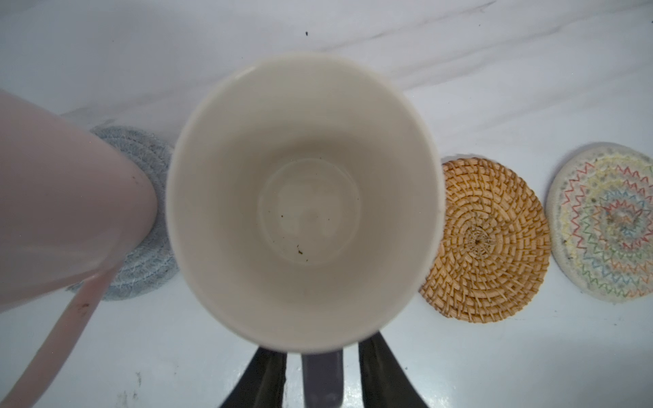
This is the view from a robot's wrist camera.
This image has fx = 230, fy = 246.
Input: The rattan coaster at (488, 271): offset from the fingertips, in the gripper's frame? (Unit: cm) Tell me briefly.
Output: You'd move 11.6 cm right, 2.6 cm down and 5.9 cm forward.
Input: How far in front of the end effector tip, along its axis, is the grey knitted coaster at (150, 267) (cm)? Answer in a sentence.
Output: In the pointing direction, the distance still to close between the jaws and the grey knitted coaster at (150, 267) is 5.4 cm.
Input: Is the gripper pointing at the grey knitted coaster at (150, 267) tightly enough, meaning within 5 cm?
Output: no
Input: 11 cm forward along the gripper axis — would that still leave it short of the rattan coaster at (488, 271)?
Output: no
